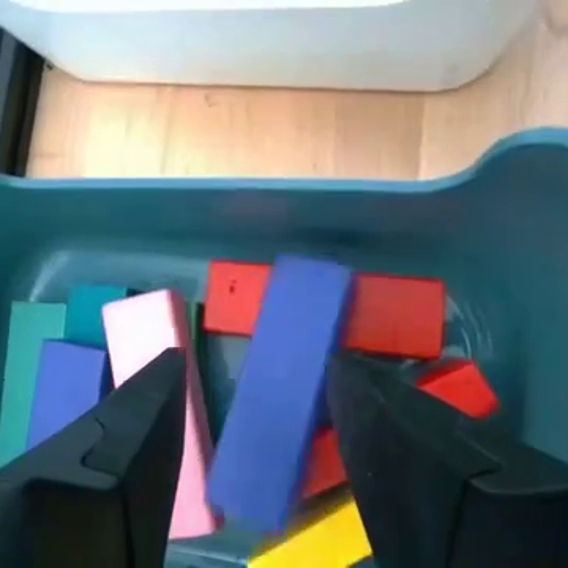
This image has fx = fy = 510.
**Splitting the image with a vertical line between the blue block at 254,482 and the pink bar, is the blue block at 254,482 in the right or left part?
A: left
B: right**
B

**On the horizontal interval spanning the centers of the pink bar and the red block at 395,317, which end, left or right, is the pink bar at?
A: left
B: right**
A

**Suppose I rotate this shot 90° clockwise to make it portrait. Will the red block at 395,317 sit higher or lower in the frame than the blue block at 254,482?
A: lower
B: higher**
A

